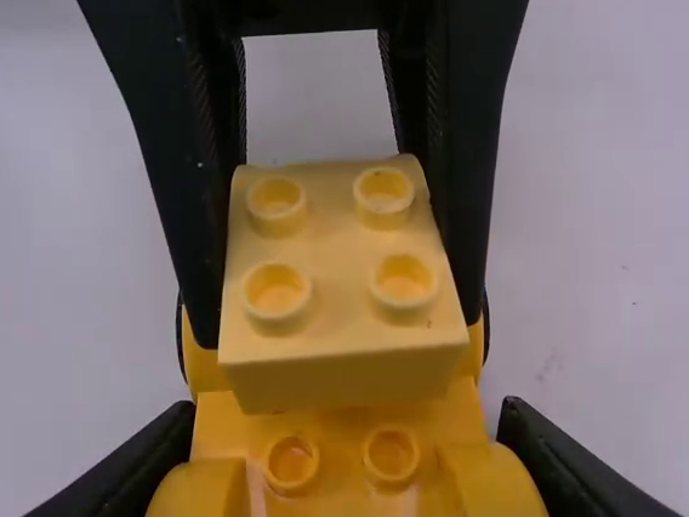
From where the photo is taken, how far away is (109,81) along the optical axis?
0.20m

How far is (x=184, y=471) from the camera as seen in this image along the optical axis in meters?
0.07

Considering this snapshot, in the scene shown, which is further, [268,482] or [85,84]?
[85,84]

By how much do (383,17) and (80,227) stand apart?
0.11m

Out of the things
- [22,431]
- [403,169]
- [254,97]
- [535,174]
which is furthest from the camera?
[254,97]

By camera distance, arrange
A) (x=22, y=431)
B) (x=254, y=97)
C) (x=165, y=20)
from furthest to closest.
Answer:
(x=254, y=97)
(x=22, y=431)
(x=165, y=20)

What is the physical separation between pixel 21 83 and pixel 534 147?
0.21 meters

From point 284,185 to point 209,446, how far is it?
4.8 cm

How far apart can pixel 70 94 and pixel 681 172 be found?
8.97 inches

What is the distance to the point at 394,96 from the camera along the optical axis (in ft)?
0.34

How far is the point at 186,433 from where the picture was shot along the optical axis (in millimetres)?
86

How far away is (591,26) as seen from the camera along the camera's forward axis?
0.22 m

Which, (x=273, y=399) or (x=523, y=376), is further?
(x=523, y=376)

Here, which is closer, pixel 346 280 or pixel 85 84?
pixel 346 280

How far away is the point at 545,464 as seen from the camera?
0.237 feet

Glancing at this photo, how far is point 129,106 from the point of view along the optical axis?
0.06 metres

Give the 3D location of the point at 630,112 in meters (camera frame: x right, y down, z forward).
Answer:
(0.107, -0.055, 0.176)

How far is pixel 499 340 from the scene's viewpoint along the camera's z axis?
117 millimetres

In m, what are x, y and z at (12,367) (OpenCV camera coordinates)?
(-0.081, 0.026, 0.115)

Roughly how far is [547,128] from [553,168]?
22 millimetres

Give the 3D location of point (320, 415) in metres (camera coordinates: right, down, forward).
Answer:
(-0.004, 0.029, 0.087)

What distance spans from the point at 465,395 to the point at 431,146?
47mm

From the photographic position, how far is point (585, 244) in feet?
0.45
